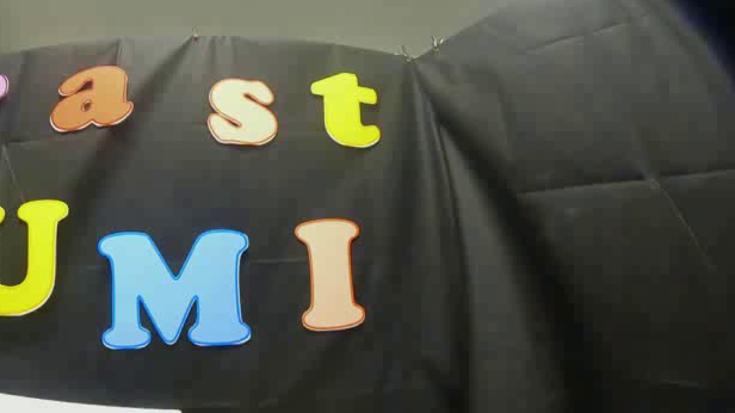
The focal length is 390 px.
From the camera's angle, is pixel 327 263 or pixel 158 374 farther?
pixel 327 263

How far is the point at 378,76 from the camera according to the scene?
115.2cm

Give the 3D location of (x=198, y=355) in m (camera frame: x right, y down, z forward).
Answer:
(-0.353, 0.366, 0.701)

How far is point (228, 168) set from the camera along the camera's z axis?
86.0 centimetres

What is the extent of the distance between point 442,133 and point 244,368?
877 mm

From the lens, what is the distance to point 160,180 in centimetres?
77.6

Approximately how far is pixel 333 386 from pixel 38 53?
132.0 centimetres

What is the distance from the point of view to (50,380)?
51.9 cm

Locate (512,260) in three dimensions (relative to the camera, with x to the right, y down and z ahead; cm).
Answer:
(32.8, 11.1, 79.4)

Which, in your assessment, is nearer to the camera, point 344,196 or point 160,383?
point 160,383

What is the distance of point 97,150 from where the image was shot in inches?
28.40

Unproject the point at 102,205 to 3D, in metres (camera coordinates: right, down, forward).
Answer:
(-0.576, -0.025, 0.694)

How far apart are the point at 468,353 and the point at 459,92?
0.742 m

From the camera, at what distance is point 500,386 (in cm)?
70.0

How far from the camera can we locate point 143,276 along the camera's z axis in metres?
0.697

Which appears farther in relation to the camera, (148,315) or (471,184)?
(471,184)

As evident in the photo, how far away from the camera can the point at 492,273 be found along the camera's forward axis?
0.824m

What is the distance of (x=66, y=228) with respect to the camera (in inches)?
25.19

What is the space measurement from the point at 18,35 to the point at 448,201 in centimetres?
236.7

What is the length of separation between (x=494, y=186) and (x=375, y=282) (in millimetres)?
400

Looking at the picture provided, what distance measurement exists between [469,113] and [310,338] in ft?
2.482
